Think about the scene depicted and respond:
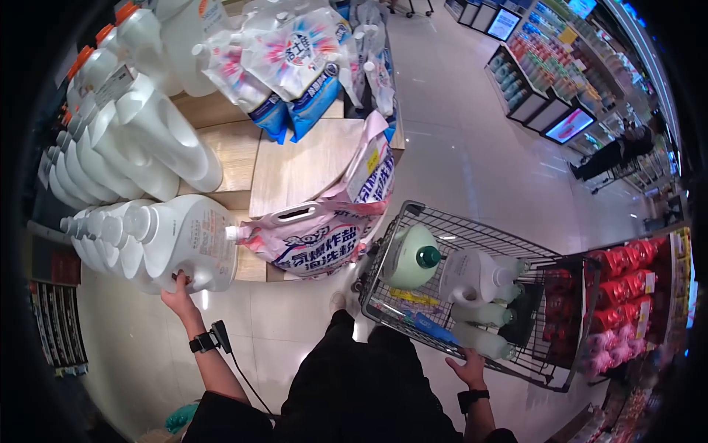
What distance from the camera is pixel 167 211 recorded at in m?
0.292

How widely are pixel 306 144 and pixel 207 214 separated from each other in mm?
272

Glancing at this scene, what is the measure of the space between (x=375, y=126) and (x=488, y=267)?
569 millimetres

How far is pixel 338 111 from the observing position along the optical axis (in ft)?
1.654

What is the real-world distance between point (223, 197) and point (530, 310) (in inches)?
44.50

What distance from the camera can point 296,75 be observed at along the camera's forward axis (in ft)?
1.206

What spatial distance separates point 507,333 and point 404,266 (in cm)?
58.2

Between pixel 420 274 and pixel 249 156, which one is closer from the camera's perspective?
pixel 249 156

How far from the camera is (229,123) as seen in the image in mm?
479

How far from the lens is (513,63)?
1.609 metres

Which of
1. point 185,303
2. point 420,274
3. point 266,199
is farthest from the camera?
point 420,274

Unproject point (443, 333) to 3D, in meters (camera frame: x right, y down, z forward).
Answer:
(0.292, 0.384, 0.746)

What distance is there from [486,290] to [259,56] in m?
0.864

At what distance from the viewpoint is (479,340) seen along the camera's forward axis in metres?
0.682

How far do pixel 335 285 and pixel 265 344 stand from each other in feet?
2.090

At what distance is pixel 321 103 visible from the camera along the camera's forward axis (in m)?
0.453

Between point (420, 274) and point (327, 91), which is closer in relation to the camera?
point (327, 91)

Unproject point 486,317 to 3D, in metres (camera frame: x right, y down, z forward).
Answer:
(0.432, 0.311, 0.685)

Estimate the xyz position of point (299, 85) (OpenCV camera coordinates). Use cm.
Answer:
(-13.4, -29.2, 37.6)

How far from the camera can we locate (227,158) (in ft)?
1.468

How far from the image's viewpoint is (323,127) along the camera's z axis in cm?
49.3

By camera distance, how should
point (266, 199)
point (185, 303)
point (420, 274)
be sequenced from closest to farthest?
1. point (185, 303)
2. point (266, 199)
3. point (420, 274)
